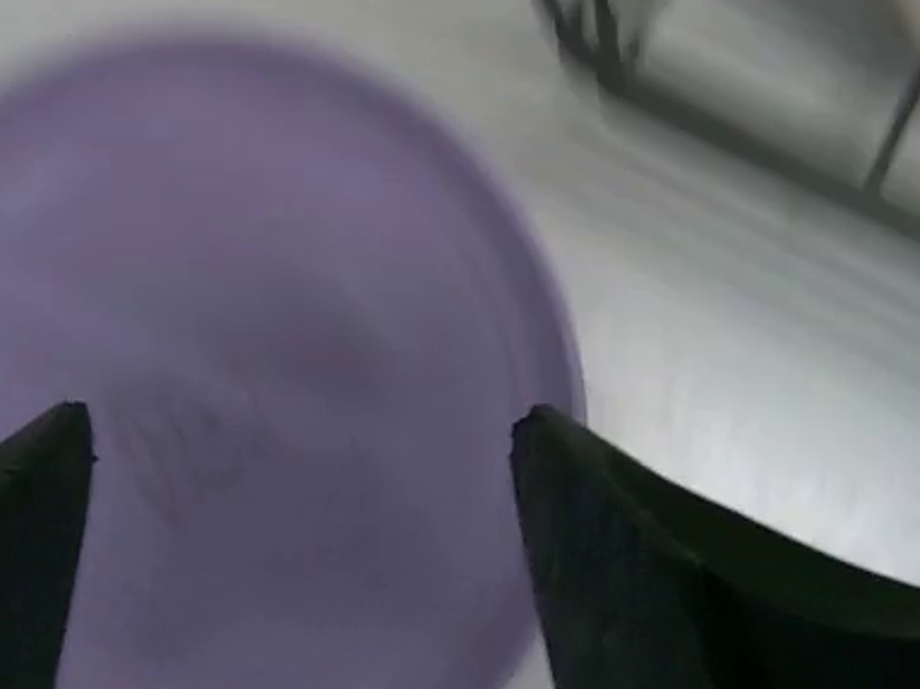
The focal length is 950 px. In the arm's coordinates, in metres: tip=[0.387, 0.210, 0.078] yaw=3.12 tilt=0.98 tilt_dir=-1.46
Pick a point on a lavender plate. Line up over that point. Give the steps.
Lavender plate: at (202, 236)
Going straight down, the gripper lands at: (373, 410)
Gap right in the picture: about -0.043 m
Gap up in the picture: about 0.045 m
Picture right, in the arm's axes = (cos(yaw), sin(yaw)) = (cos(3.12), sin(3.12)) = (-1.000, 0.022)
Picture up, in the arm's axes = (-sin(yaw), cos(yaw)) = (-0.022, -1.000)
Move = gap right * picture right + gap up * picture up = -0.043 * (-1.000, 0.022) + 0.045 * (-0.022, -1.000) = (0.042, -0.046) m
Target = tip + move = (0.387, 0.210) + (0.042, -0.046) = (0.429, 0.164) m
Distance to move = sqrt(0.042^2 + (-0.046)^2) = 0.062 m
Already lined up (within 0.02 m)? 0.062 >= 0.02, so no
